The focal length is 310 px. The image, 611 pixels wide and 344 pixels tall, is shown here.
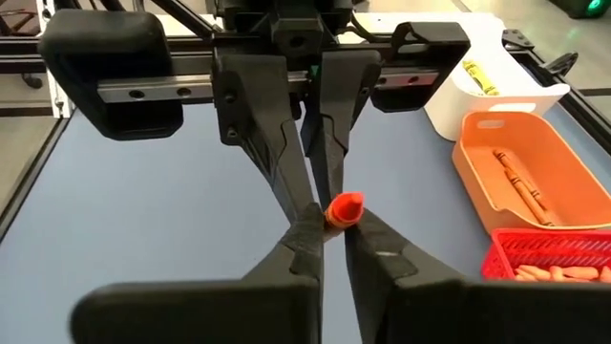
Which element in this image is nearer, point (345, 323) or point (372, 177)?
point (345, 323)

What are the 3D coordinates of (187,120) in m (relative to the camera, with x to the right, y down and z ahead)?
(-0.160, -0.070, 0.421)

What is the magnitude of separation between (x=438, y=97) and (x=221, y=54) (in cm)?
35.4

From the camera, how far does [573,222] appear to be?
0.314m

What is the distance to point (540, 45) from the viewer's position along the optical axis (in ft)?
7.449

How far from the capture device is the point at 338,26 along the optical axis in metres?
0.151

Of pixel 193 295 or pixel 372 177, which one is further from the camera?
pixel 372 177

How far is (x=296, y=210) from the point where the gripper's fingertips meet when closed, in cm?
1.9

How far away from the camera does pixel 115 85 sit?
13.2 cm

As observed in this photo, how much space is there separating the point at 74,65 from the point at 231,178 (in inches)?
9.78

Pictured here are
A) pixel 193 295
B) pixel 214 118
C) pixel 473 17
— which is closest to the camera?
pixel 193 295

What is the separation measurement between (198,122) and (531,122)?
1.370 ft

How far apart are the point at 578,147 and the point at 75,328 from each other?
54.9 centimetres

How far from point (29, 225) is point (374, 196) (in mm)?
366

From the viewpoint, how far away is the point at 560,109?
0.465 m

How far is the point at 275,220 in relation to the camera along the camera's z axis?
32.8 cm

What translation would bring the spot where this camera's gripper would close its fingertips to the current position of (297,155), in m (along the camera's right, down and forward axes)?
(-0.014, -0.025, 0.016)

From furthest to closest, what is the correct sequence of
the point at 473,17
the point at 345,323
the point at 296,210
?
the point at 473,17 > the point at 345,323 > the point at 296,210

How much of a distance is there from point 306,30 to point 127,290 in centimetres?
12.5

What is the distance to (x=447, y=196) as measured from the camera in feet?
1.167

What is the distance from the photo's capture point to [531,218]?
0.337 m

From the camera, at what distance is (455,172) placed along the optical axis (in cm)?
38.0

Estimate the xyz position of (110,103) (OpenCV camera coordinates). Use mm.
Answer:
(-91, -32, 144)

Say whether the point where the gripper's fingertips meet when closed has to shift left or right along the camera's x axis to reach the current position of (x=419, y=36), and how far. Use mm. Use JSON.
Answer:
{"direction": "right", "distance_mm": 45}

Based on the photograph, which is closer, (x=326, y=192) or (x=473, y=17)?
(x=326, y=192)

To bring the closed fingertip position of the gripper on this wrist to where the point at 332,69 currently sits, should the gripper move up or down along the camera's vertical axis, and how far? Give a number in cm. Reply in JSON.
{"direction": "up", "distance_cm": 6.3}

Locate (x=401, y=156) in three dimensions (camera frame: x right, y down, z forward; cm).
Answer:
(12.2, -2.1, 39.3)
